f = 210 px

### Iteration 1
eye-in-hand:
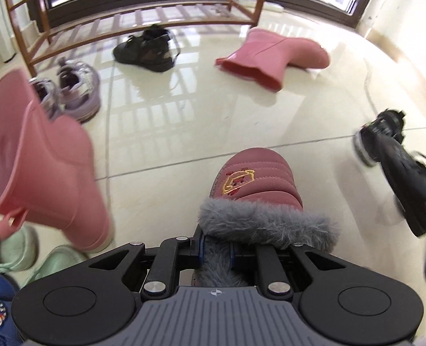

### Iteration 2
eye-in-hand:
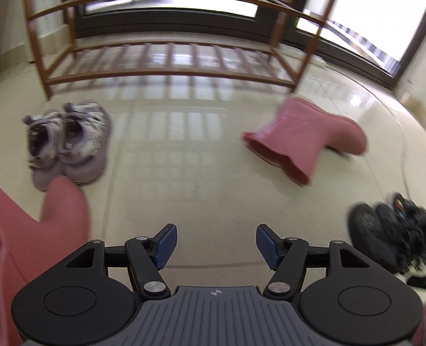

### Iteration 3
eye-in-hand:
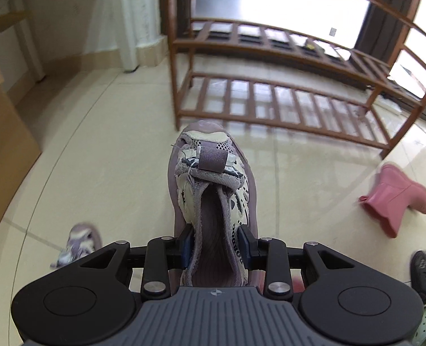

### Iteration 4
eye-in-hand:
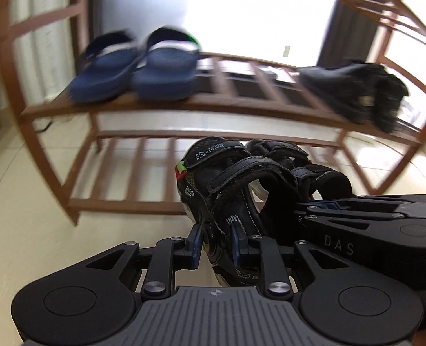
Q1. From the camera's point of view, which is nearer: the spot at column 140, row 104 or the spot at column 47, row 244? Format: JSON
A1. {"estimate": "spot at column 140, row 104"}

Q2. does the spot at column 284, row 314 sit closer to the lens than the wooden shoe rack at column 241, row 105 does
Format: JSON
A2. {"estimate": true}

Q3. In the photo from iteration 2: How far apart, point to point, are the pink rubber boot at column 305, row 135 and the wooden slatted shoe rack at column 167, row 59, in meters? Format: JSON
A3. {"estimate_m": 0.386}

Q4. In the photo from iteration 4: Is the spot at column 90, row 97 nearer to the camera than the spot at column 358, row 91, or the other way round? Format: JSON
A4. {"estimate": "spot at column 90, row 97"}

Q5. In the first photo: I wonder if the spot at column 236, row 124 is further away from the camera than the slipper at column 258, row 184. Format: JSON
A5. {"estimate": true}

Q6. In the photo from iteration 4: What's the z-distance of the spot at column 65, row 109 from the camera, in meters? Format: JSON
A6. {"estimate_m": 0.191}

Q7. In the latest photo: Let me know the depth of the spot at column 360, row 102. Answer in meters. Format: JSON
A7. {"estimate_m": 0.219}

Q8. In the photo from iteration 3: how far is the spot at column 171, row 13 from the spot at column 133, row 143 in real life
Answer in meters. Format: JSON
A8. {"estimate_m": 0.341}

